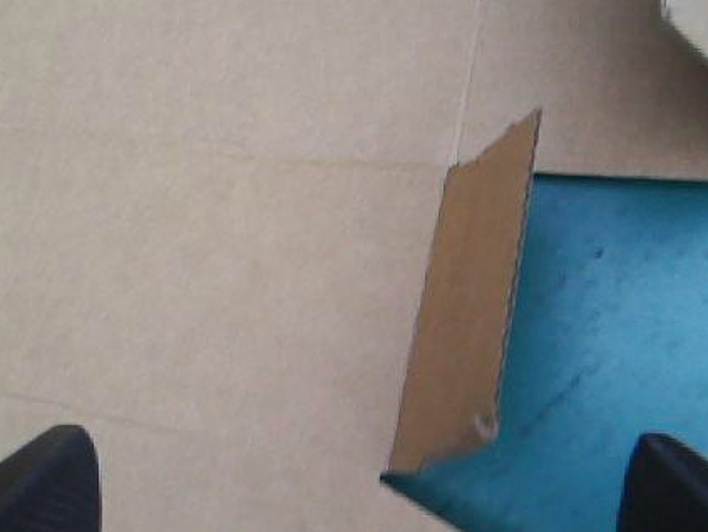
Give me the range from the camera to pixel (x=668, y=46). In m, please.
Around 0.263 meters.
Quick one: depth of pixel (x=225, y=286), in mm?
Approximately 288 millimeters.
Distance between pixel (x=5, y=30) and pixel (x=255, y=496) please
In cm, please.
About 21.5 centimeters.
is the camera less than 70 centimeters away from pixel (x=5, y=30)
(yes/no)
Yes
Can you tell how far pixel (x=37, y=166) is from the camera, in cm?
32.2 centimeters.
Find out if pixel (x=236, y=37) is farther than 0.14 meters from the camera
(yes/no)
Yes
